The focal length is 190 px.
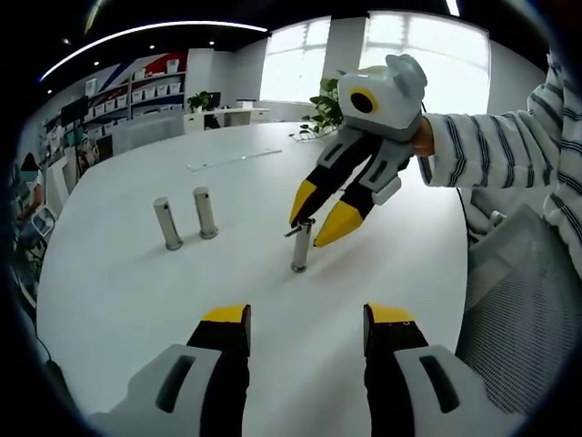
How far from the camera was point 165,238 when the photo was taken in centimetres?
19.1

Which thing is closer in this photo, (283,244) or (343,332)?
(343,332)

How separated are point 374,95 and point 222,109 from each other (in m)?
3.64

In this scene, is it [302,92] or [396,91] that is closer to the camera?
[396,91]

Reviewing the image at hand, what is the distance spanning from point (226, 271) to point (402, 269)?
0.700 ft

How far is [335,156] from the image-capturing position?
188 millimetres

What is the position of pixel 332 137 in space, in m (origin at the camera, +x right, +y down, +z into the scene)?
(0.148, -0.443, 0.927)

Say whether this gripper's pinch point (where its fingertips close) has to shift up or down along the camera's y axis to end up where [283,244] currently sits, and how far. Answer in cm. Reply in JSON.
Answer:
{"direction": "up", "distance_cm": 3.1}

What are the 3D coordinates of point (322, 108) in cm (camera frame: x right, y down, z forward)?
(8.1, -50.0, 74.2)

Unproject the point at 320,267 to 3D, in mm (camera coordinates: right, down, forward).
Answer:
(19, 51, 214)

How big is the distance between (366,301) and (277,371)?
0.365 ft

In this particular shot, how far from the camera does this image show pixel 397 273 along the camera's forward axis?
8.48 inches

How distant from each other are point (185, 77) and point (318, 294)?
219.27 inches

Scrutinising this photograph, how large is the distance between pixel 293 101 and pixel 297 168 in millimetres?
3396

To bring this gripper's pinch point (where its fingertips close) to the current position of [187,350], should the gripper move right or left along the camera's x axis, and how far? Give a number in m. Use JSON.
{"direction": "left", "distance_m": 0.047}

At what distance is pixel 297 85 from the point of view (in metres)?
2.89

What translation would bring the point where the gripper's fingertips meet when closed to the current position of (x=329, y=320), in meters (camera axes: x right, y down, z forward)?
(0.020, 0.031, 0.045)

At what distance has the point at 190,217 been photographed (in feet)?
0.84

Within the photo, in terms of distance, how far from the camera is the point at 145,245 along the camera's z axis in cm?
19.3

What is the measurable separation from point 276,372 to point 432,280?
21.8cm

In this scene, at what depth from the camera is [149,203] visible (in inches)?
10.63

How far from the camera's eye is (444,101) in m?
1.47

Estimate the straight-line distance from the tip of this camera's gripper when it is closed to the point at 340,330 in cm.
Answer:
6.1

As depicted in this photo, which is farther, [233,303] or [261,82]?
[261,82]

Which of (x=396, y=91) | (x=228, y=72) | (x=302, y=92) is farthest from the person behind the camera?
(x=228, y=72)

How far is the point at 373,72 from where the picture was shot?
4.76 inches

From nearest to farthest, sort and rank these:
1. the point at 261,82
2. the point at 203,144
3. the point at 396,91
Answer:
the point at 396,91 → the point at 203,144 → the point at 261,82
